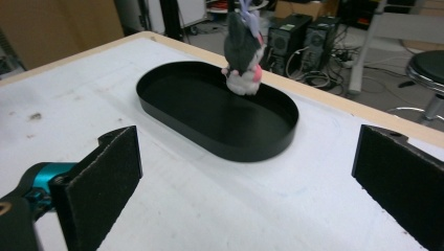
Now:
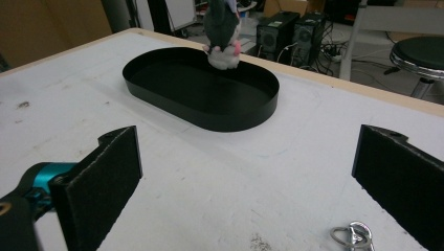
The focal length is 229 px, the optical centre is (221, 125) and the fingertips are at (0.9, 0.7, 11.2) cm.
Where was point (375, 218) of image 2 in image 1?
out of view
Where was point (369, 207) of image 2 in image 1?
out of view
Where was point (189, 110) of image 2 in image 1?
[205, 138]
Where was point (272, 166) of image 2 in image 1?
[291, 207]
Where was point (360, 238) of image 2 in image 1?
out of view
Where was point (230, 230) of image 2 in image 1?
out of view
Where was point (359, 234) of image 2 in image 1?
out of view
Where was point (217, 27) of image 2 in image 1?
[235, 51]
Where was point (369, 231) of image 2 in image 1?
out of view
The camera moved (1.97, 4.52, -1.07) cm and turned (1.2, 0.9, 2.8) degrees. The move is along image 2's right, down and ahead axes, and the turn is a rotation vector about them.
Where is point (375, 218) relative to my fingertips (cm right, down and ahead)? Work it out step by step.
In image 1: out of view, so can't triangulate
Estimated depth ≈ 21.0 cm
Right of the camera ≈ 14.3 cm
Down from the camera ≈ 8.7 cm
From the fingertips = (right, down, depth) − fingertips = (14.3, 8.7, 21.0) − (0.9, 0.7, 11.2) = (13.4, 8.0, 9.8) cm
Is that point where the fingertips would close? no
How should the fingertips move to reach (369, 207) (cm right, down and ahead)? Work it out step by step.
In image 1: out of view, so can't triangulate
Estimated depth ≈ 21.7 cm
Right of the camera ≈ 14.1 cm
Down from the camera ≈ 7.9 cm
From the fingertips = (right, down, depth) − fingertips = (14.1, 7.9, 21.7) − (0.9, 0.7, 11.2) = (13.2, 7.2, 10.5) cm
Is that point where the fingertips would close? no
